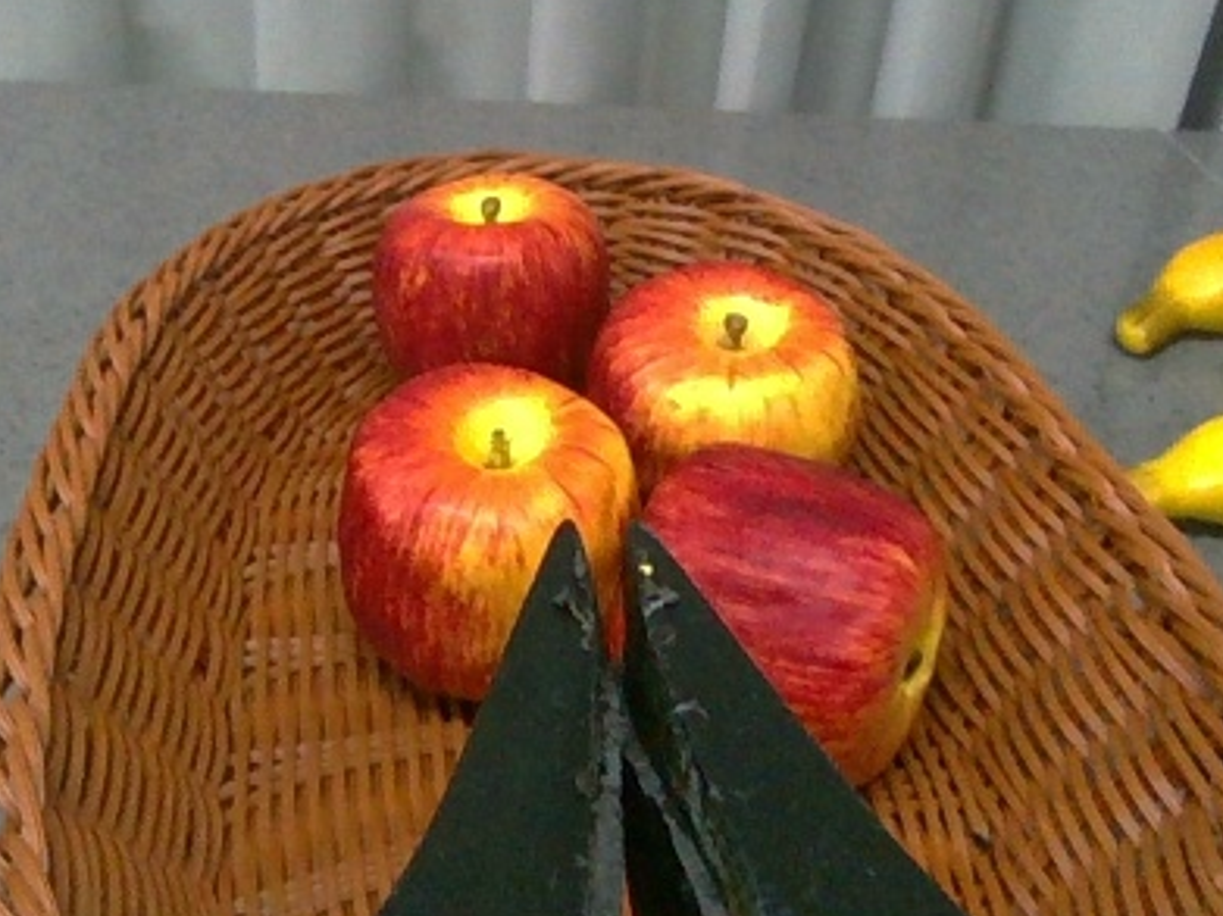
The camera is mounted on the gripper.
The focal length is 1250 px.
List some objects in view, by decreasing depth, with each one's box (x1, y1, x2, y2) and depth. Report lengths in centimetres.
red apple: [372, 175, 610, 388]; 33.6 cm
red apple: [585, 263, 860, 491]; 30.7 cm
red apple: [338, 363, 635, 700]; 26.0 cm
red apple: [641, 444, 948, 785]; 23.7 cm

